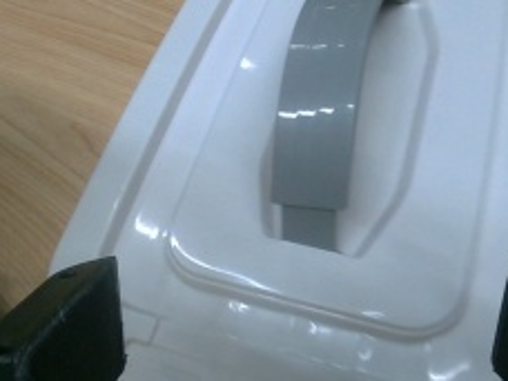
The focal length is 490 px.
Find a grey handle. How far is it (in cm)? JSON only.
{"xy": [328, 116], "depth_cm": 14.1}
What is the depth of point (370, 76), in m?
0.187
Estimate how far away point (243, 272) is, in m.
0.157
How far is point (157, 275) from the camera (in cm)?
16.1
